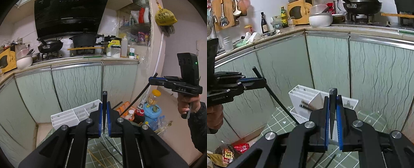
[request] Which has more distance from the camera: the bench at (373, 30) or the yellow microwave at (298, 11)?
[a] the bench
[b] the yellow microwave
[reply] b
[request] Kindly provide the distance between the yellow microwave at (298, 11) and the surface at (330, 100).
[a] 0.557 metres
[b] 1.339 metres
[c] 0.864 metres
[reply] b
[request] What is the distance between the camera and the surface at (349, 42)?
[a] 1.485 metres
[b] 0.704 metres
[reply] b
[request] How far does the camera sit from the surface at (259, 120)?
[a] 0.717 metres
[b] 1.023 metres
[c] 1.459 metres
[reply] b
[request] Of the surface at (341, 161) and the surface at (301, 10), which is a longer way from the camera?
[a] the surface at (341, 161)
[b] the surface at (301, 10)
[reply] b
[request] what is distance between the surface at (301, 10) and the bench at (373, 30)
[a] 0.882 metres
[b] 0.513 metres
[reply] a
[request] Please tell me the depth of the surface at (315, 61) as seen from the camera.
[a] 1.503 metres
[b] 1.072 metres
[reply] b
[request] Which is nearer to the camera, would you say: the surface at (248, 116) or the surface at (330, 100)?
[a] the surface at (248, 116)
[b] the surface at (330, 100)
[reply] b
